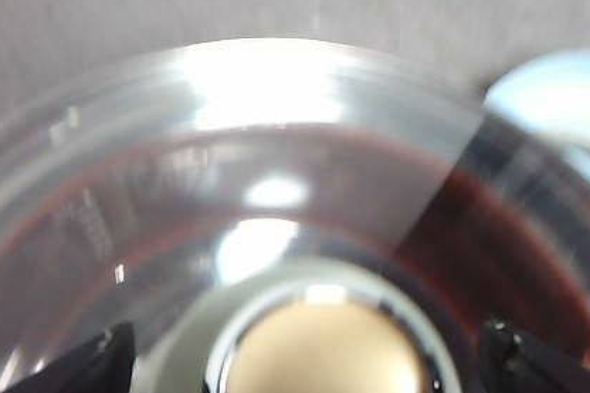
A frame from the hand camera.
pointing line of jaws within 1.7 cm of the lid at (387, 237)
(Y/N)
N.
Along the gripper's pointing direction, would the lid at (387, 237) lie beyond a 20 cm advance? (Y/N)
N.
